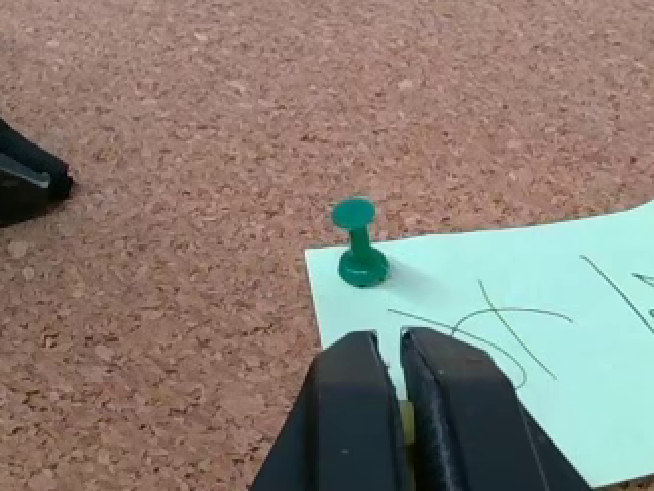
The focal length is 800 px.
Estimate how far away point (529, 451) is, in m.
0.073
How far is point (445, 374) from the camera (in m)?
0.085
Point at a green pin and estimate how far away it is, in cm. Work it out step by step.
Position in the image: (364, 265)
Endpoints: (356, 199), (366, 285)
Apparent size = sqrt((366 - 356)**2 + (285 - 199)**2) = 87 px
Real size ~ 1.4 cm
Distance = focal length * real size / apparent size = 800 * 1.4 / 87 = 12.9 cm
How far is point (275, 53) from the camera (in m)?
0.182
